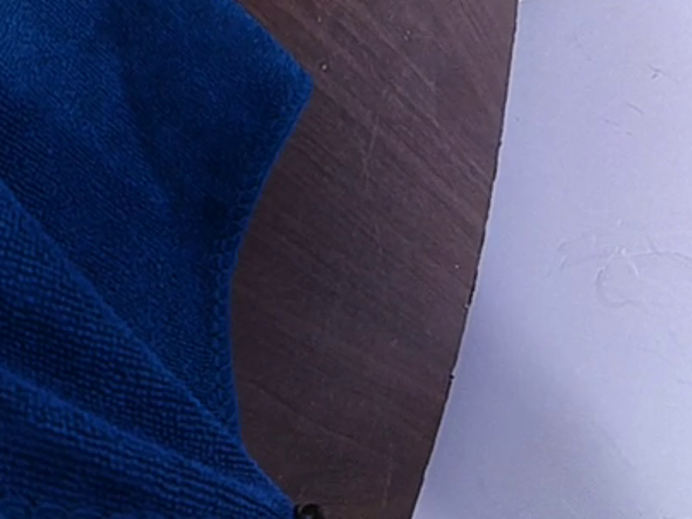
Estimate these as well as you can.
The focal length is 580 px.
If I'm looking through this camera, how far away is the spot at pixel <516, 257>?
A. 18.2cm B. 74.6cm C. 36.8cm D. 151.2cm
C
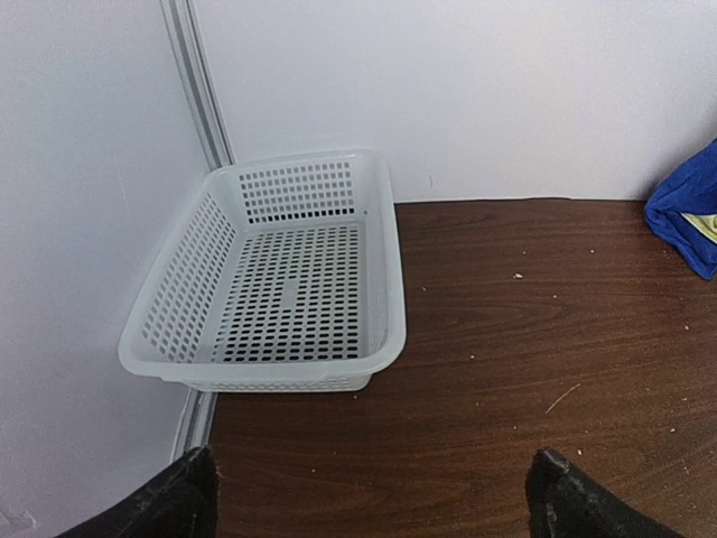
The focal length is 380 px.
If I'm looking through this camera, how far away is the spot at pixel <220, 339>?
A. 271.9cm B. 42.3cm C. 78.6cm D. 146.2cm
B
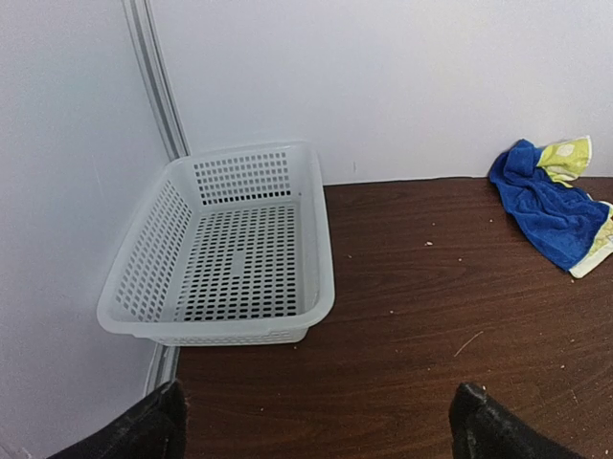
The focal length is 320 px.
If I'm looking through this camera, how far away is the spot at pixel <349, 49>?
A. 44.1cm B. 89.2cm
A
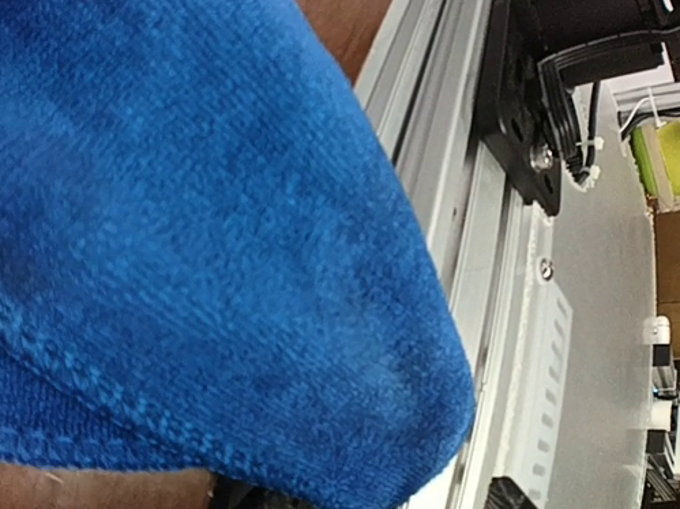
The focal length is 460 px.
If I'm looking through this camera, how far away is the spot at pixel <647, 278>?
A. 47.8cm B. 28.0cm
A
